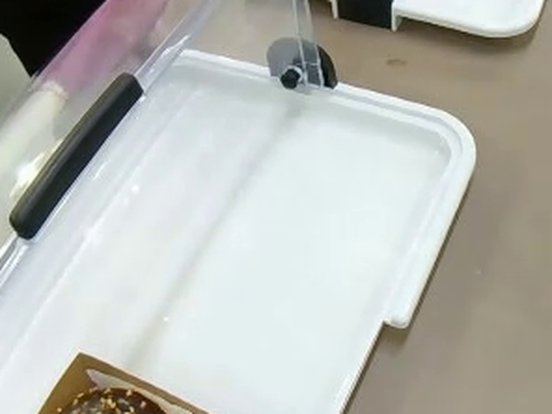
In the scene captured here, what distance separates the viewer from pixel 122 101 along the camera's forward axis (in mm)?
314

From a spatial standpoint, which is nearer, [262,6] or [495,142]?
[262,6]

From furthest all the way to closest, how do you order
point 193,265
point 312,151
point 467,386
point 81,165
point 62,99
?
point 312,151, point 193,265, point 467,386, point 62,99, point 81,165

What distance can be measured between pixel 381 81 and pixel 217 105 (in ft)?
0.464

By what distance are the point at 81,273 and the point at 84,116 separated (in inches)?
8.64

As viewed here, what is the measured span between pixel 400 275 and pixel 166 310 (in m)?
0.164

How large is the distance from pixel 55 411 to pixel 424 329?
248 millimetres

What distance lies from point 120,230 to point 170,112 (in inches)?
4.63

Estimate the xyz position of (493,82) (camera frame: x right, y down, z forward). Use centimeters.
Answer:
(18.4, -10.8, 55.0)

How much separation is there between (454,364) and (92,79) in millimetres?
280

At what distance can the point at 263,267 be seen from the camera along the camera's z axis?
0.474 metres

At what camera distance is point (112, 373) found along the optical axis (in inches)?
16.29

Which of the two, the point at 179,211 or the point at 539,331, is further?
the point at 179,211

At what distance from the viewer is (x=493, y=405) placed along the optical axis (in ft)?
1.303

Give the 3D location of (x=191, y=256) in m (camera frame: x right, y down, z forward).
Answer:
(-0.062, 0.035, 0.489)

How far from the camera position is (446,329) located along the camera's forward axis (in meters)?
0.432

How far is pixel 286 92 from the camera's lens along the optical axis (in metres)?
0.550

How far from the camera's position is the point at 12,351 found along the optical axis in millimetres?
470

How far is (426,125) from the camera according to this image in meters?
0.502

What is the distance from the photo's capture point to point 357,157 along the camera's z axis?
51.6cm

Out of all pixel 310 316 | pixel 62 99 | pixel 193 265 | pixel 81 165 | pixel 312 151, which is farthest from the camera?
pixel 312 151

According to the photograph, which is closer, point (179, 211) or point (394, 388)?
point (394, 388)

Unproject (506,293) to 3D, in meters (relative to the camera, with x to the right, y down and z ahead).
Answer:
(0.157, 0.059, 0.439)
